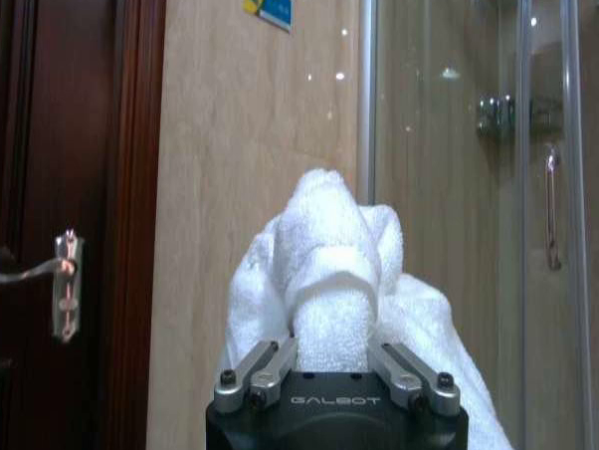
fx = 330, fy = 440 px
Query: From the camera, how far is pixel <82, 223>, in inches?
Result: It's about 23.8 in away.
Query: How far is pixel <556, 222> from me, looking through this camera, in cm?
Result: That's 54.1 cm.
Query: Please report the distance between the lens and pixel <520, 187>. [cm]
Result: I'd estimate 57.1 cm.
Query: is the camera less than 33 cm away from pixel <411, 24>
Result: nope
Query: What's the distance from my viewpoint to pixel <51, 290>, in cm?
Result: The camera is 58.3 cm from pixel <51, 290>.
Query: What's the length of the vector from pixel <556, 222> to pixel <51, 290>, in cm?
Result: Approximately 88.8 cm.
